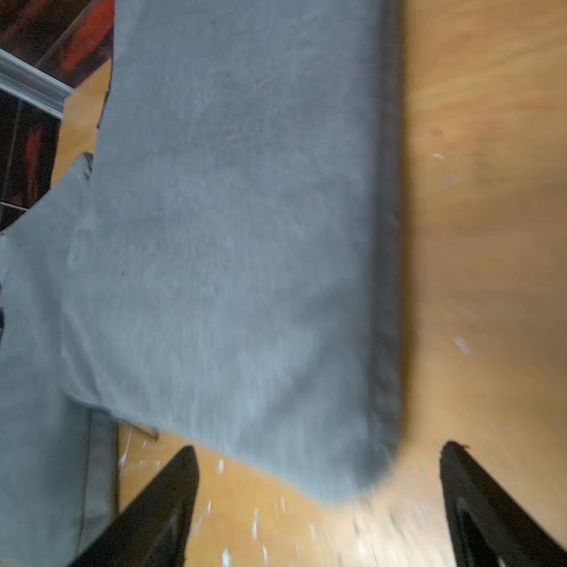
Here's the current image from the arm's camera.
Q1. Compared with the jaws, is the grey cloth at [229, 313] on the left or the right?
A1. left

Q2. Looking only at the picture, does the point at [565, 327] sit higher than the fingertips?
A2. yes

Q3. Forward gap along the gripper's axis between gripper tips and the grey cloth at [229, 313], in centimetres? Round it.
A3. 8 cm

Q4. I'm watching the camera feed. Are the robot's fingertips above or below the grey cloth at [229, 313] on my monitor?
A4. below

